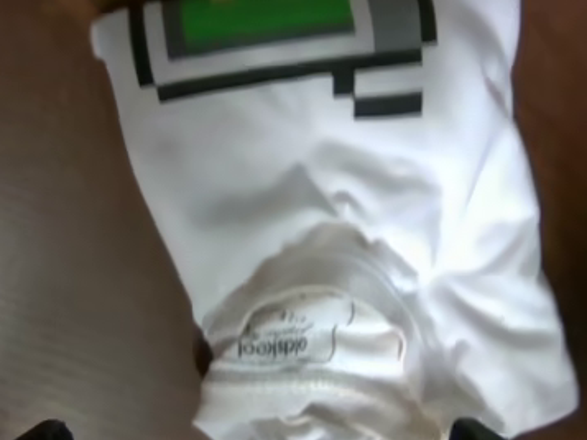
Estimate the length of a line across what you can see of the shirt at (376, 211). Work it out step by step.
Physical size ≈ 15.6 cm
Opposite edges: (168, 250), (533, 183)
Apparent size = √((533 - 168)² + (250 - 183)²) = 371 px
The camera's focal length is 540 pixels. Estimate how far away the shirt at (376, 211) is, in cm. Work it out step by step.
Depth = focal length × physical size / apparent size = 540 × 15.6 / 371 = 22.7 cm
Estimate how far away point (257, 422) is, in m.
0.238
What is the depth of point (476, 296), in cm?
24.3
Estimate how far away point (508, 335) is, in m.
0.244
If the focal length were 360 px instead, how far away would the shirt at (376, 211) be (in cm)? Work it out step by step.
Depth = focal length × physical size / apparent size = 360 × 15.6 / 371 = 15.1 cm
